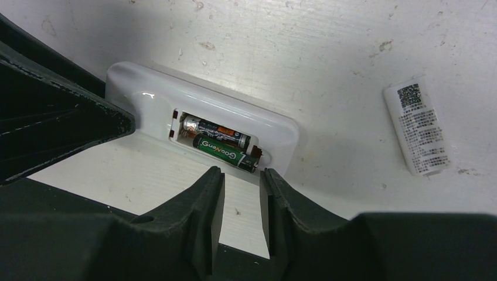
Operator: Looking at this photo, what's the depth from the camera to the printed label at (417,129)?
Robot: I'd say 14.5 cm.
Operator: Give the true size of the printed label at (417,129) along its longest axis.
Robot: I'd say 5.7 cm.
